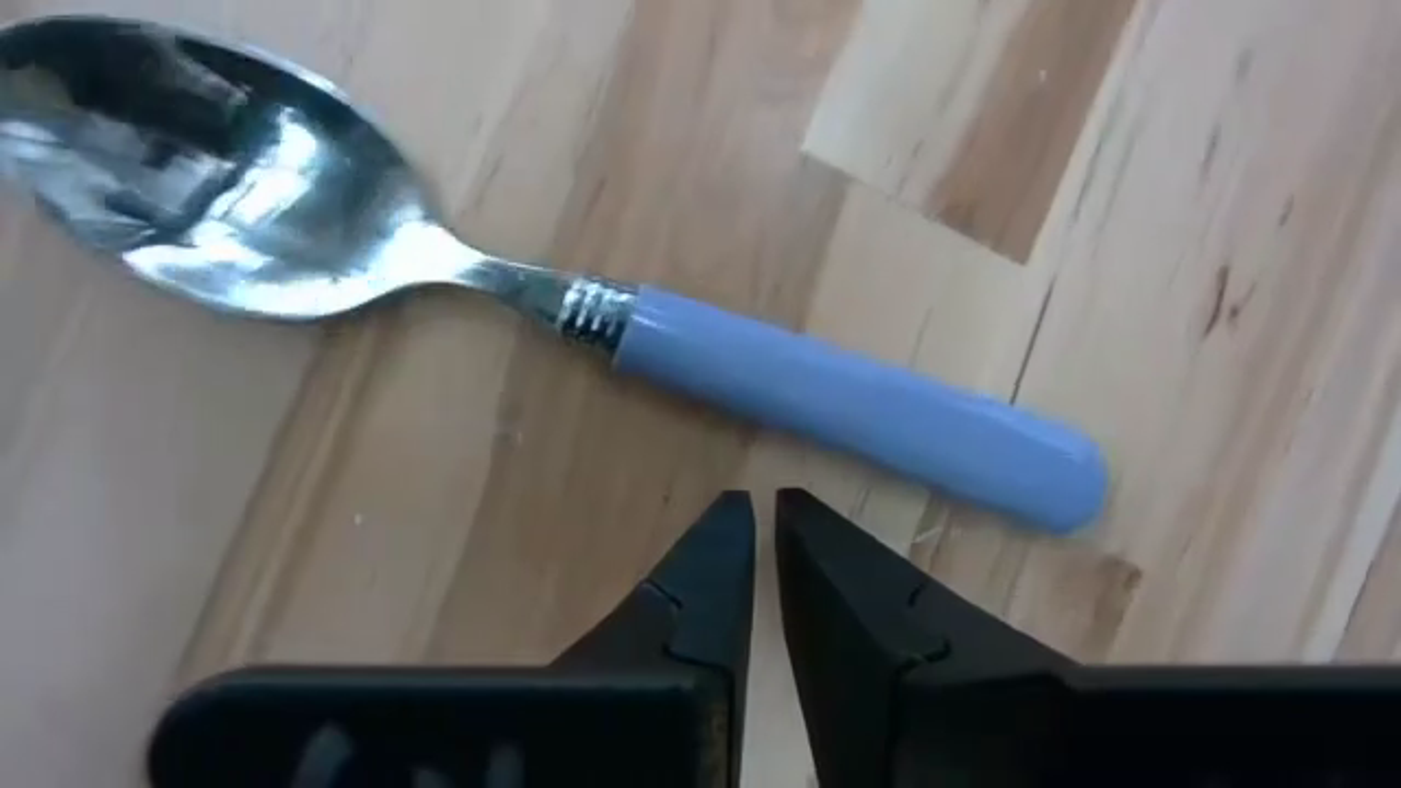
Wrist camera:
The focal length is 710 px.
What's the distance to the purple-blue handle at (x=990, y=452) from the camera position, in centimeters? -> Approximately 11.1 centimeters.
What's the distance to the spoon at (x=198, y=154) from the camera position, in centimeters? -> Approximately 9.3 centimeters.
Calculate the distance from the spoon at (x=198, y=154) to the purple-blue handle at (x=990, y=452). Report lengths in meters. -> Approximately 0.120 meters.
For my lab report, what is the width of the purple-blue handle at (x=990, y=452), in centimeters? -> Approximately 1.4 centimeters.
